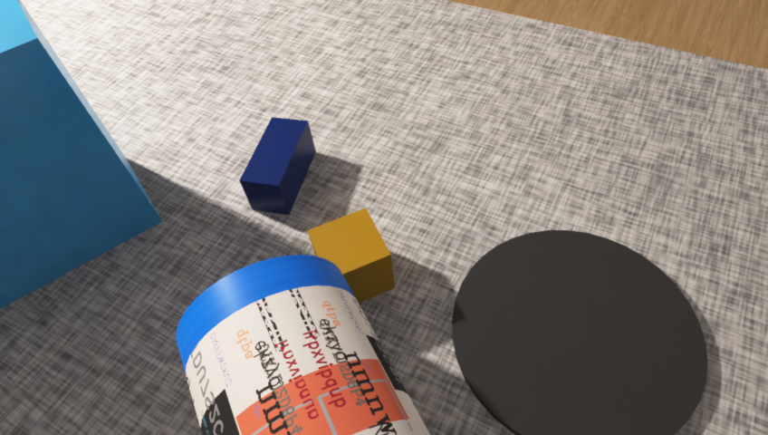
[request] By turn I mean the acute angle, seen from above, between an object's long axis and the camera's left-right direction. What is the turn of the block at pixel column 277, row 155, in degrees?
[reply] approximately 77°
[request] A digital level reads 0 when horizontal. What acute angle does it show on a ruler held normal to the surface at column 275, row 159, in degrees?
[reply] approximately 90°
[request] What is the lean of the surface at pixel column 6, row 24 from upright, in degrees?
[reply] approximately 90°
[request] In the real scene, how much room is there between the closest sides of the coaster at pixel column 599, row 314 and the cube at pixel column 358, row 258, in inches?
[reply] approximately 1 in
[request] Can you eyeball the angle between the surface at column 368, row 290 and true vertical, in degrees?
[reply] approximately 0°
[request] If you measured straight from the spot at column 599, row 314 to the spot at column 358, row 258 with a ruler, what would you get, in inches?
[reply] approximately 4 in
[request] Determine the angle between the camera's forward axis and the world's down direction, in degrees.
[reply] approximately 38°
